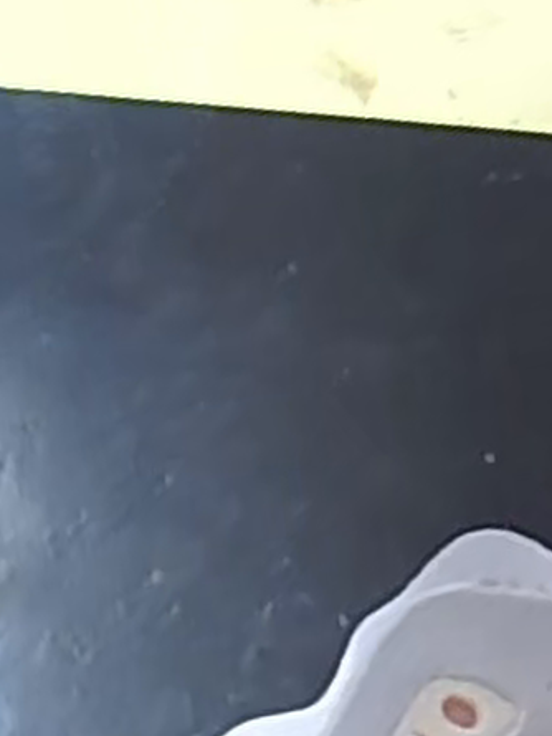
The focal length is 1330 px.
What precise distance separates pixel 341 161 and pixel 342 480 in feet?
0.266

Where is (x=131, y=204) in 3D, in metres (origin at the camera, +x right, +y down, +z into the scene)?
(-0.033, -0.038, 0.307)

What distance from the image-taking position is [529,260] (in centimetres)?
31.5

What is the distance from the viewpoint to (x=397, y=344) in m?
0.301

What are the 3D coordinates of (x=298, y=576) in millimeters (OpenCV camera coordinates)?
(5, 43, 274)

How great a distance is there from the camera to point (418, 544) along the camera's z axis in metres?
0.280

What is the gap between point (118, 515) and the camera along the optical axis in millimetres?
276

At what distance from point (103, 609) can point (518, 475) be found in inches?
3.68

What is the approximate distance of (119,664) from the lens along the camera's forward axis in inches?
10.31

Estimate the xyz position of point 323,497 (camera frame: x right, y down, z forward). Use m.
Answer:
(0.010, 0.028, 0.283)

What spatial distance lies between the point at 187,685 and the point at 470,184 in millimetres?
139

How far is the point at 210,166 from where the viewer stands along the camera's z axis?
314 mm

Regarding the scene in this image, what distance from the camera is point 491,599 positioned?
16.5cm

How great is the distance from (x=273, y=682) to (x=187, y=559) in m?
0.031

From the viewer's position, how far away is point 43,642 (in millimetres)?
262

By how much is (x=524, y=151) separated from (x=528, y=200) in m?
0.014

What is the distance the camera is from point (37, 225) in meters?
0.303

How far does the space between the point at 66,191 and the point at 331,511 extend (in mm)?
97
